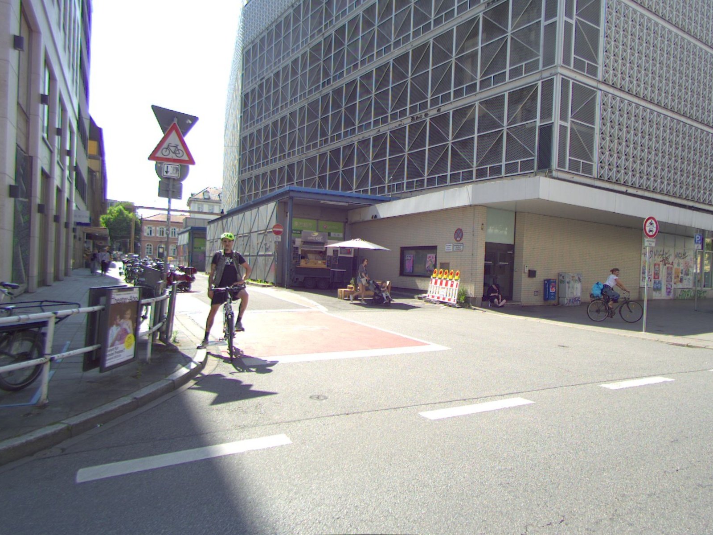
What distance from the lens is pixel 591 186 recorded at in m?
16.7

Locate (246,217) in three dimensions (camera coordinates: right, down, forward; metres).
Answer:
(-7.27, -3.19, 29.45)

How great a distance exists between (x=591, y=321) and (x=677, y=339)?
3.02 meters

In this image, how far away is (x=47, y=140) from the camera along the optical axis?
17.4 m

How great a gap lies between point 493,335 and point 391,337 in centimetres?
246

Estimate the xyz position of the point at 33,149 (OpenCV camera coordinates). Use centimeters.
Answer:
(-986, -347, 1377)

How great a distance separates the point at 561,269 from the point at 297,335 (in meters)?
14.8

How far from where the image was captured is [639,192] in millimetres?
21317

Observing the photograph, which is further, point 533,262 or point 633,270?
point 633,270

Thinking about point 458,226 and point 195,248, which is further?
point 195,248

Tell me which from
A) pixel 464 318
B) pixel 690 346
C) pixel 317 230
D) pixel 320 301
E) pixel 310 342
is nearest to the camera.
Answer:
pixel 310 342

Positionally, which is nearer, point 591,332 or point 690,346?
point 690,346

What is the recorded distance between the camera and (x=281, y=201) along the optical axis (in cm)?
2467

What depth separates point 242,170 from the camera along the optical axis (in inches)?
1736

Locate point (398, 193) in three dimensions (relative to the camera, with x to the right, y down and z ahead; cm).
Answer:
(245, -415, 2554)

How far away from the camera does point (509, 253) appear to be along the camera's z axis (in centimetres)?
1907

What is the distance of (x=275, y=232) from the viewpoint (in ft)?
79.1

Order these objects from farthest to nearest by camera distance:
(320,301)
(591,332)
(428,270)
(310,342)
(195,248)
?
(195,248), (428,270), (320,301), (591,332), (310,342)

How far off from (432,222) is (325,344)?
12.7 meters

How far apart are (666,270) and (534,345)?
21.1 metres

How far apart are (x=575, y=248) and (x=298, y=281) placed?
14700 millimetres

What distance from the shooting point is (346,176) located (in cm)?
2992

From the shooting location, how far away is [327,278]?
2353cm
